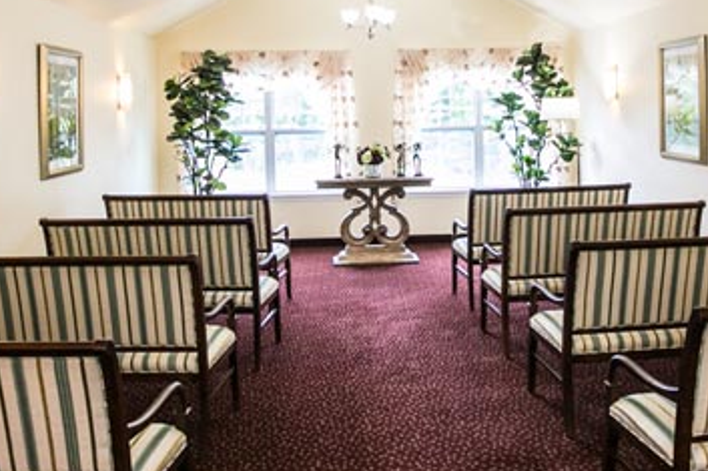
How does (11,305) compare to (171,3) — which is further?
(171,3)

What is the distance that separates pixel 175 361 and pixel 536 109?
201 inches

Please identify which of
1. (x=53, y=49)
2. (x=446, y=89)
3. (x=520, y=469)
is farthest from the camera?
(x=446, y=89)

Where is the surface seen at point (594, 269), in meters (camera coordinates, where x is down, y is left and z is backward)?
(0.13, -1.06, -3.02)

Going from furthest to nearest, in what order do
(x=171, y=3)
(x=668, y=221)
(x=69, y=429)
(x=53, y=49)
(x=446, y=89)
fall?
(x=446, y=89)
(x=171, y=3)
(x=53, y=49)
(x=668, y=221)
(x=69, y=429)

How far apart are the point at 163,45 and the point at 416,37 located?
2707 mm

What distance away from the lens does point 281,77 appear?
736cm

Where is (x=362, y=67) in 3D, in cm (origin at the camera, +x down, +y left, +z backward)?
(-185, -10, -729)

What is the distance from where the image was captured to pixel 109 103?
6090 millimetres

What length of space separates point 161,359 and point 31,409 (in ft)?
3.81

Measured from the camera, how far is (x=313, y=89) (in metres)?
7.42

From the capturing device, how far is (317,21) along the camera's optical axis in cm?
721

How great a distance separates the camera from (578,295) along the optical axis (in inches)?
120

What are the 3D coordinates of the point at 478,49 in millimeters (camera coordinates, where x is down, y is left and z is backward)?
(-2058, -1361, -7255)

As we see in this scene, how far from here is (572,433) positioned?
3.16 meters

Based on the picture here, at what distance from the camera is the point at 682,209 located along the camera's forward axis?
3895 millimetres

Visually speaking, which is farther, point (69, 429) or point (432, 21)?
point (432, 21)

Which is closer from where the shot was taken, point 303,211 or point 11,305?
point 11,305

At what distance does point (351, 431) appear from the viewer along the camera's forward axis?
330 cm

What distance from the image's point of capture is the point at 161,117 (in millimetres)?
7467

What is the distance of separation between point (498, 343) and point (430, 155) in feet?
11.8

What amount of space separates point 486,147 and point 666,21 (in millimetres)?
2702

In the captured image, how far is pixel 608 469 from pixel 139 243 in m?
2.59
